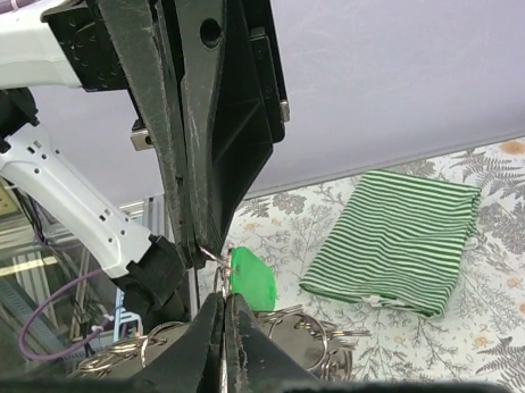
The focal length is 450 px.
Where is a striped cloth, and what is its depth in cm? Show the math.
Location: (392, 249)
Endpoints: (332, 230), (461, 253)
Size in pixels = √((461 - 332)² + (253 - 230)²) = 131 px
Real size ≈ 18.6 cm
Distance = focal length × real size / size in pixels = 450 × 18.6 / 131 = 63.9 cm
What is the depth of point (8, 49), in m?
0.331
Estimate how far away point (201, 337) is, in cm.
10.2
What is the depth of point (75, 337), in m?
0.671
